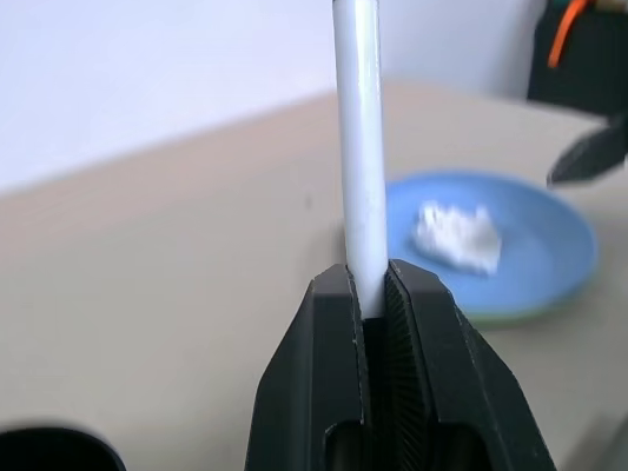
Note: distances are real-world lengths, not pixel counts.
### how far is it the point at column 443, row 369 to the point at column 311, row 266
Around 305 millimetres.

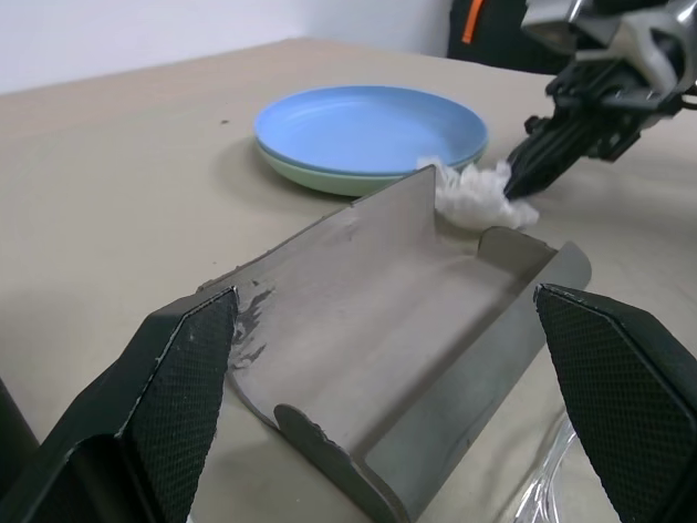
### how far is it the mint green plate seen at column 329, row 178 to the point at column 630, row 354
Around 260 millimetres.

